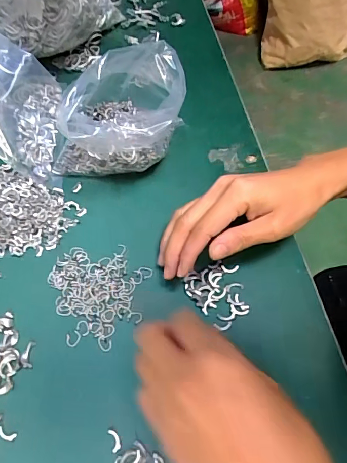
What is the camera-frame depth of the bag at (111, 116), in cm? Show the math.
Edges: (118, 47), (117, 174)
True span across the line of sight ≈ 11.5 cm
Span in the image = √((118 − 117)² + (174 − 47)²) = 127 px
Focal length ≈ 390 px
Distance from the camera = focal length × true span ÷ span in the image = 390 × 11.5 ÷ 127 = 35.3 cm
